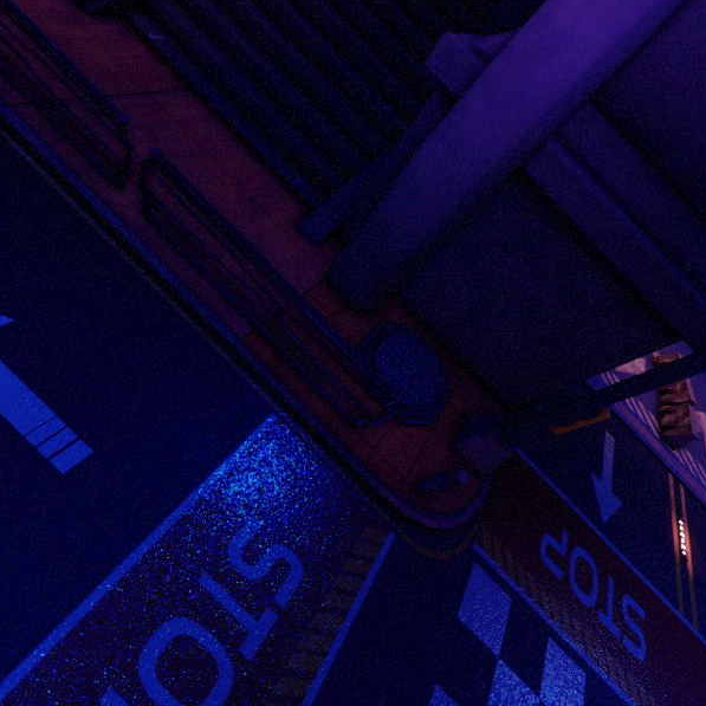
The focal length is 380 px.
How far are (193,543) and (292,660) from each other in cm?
181

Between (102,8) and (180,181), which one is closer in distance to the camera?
(180,181)

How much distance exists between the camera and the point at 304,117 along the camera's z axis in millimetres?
8316

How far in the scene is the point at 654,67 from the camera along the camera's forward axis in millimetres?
4815

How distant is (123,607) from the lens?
13.1ft

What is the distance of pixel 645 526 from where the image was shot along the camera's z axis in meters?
9.50

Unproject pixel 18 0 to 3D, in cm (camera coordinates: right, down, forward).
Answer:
(-603, -636, 665)

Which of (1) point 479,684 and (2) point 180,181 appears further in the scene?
(1) point 479,684

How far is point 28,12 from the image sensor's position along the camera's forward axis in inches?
262

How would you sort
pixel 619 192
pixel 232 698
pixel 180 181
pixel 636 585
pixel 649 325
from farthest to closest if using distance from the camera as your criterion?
1. pixel 636 585
2. pixel 649 325
3. pixel 619 192
4. pixel 180 181
5. pixel 232 698

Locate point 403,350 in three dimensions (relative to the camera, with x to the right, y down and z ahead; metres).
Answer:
(1.00, -0.06, 7.49)

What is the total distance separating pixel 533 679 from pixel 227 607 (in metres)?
5.06

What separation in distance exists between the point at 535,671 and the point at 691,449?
1114 centimetres

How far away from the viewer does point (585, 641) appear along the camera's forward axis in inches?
272

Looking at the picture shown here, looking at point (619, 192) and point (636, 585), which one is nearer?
point (619, 192)

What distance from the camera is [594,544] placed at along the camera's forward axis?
27.0 feet

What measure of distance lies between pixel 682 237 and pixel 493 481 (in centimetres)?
509

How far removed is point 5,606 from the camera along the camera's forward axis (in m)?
3.56

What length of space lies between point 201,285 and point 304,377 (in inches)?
86.0

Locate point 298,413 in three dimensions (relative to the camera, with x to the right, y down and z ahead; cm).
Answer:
(-84, 92, 585)

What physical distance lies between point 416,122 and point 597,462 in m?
9.10

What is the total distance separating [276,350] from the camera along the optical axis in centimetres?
611

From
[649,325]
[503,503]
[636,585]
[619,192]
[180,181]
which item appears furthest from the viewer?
[636,585]
